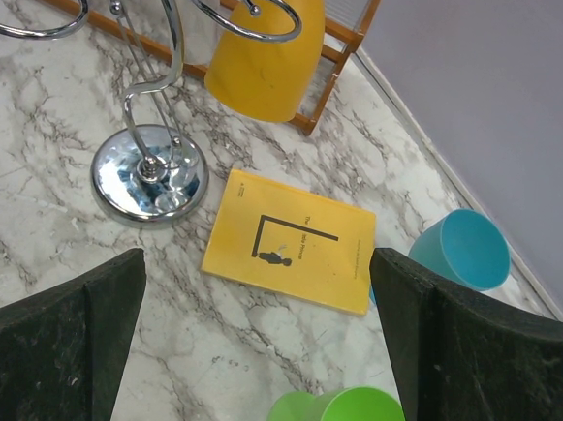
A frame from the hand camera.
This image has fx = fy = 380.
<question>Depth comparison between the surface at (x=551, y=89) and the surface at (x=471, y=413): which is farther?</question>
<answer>The surface at (x=551, y=89).</answer>
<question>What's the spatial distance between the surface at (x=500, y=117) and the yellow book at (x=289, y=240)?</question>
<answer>0.365 metres.</answer>
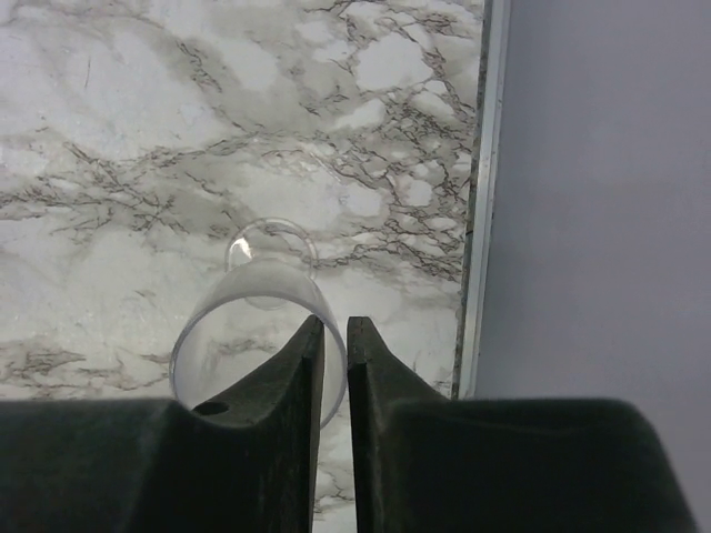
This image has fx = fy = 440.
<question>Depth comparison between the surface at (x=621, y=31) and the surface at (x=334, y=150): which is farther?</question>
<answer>The surface at (x=334, y=150).</answer>
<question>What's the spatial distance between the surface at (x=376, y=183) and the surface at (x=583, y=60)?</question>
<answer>0.161 metres.</answer>
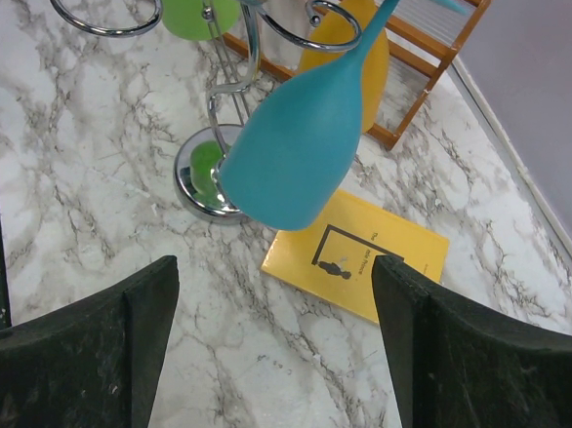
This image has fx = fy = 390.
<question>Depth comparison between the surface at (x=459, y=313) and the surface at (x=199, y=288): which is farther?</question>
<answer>The surface at (x=199, y=288).</answer>
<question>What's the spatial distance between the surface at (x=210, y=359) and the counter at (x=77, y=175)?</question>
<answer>0.293 metres.</answer>
